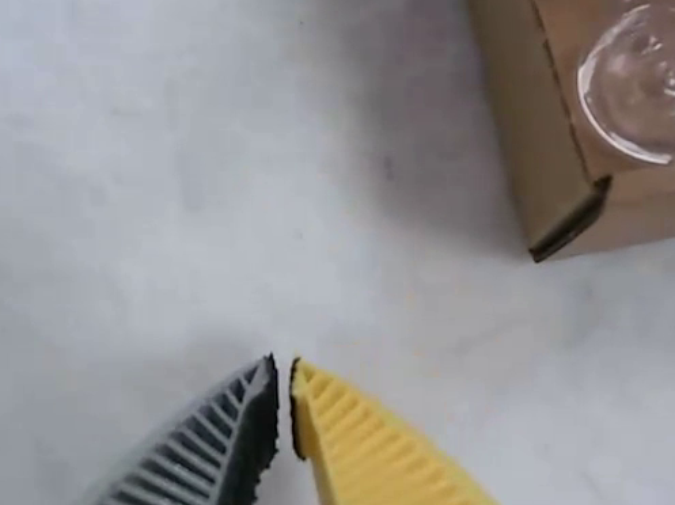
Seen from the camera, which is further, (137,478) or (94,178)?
(94,178)

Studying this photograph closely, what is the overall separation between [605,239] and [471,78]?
0.057 metres

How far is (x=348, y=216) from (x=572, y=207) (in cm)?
5.8

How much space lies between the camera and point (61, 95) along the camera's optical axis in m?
0.176

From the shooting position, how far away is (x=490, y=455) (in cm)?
15.0

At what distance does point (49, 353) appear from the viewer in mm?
160

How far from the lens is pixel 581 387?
0.500 ft

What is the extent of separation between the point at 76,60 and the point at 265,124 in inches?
2.36

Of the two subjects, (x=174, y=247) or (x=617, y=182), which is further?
(x=174, y=247)

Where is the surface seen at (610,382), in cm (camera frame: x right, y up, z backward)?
(6.7, -3.2, -15.2)

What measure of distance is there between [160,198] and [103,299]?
0.102 feet

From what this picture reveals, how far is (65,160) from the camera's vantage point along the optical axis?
17.1 cm

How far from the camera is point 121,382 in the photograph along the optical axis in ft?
0.517

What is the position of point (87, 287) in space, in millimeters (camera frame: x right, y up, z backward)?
(-67, -9, -163)

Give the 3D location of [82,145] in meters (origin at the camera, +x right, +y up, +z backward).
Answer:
(-0.072, 0.030, -0.172)

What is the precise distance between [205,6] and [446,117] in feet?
0.251

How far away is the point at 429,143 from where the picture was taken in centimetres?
16.6

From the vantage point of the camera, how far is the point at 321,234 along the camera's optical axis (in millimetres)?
162

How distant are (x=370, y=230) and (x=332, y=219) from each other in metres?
0.011

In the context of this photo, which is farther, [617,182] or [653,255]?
[653,255]

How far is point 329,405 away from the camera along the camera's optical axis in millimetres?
114
